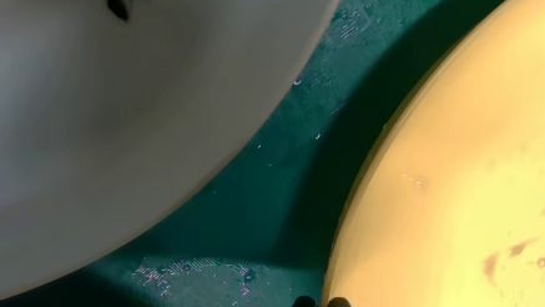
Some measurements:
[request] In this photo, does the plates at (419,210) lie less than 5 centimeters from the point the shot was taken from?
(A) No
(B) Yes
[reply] A
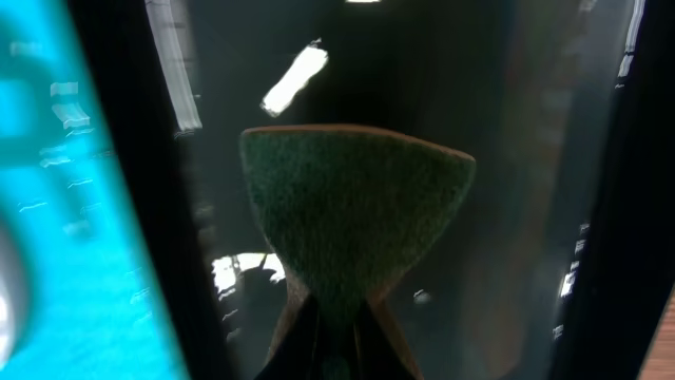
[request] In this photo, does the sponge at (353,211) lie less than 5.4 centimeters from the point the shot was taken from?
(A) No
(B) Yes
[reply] A
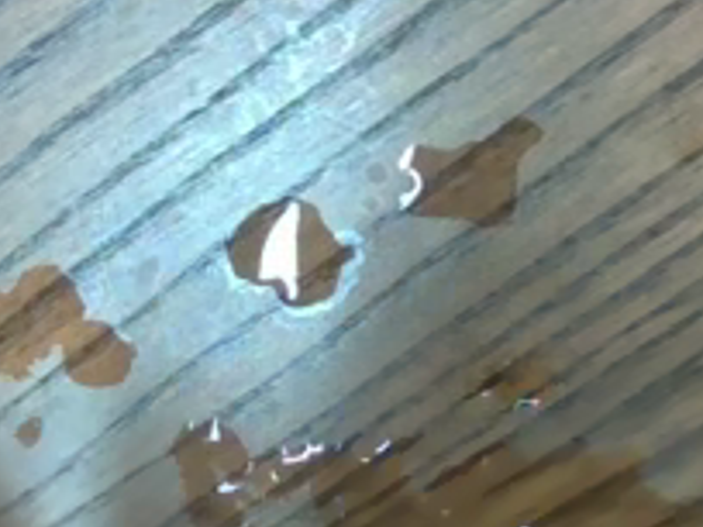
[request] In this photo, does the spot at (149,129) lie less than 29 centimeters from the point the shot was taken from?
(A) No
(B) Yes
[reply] B
